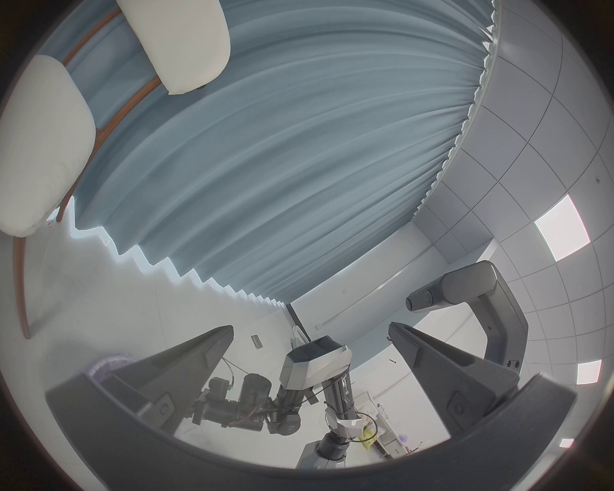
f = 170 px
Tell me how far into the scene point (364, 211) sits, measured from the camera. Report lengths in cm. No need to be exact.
Maybe 148 centimetres.

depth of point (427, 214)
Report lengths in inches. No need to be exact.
That's 96 inches.

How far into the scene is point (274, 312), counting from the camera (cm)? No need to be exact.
Around 206 centimetres.

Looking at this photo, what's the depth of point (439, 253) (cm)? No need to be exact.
Depth: 256 centimetres.

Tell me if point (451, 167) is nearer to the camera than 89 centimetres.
no

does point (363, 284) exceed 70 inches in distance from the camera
yes

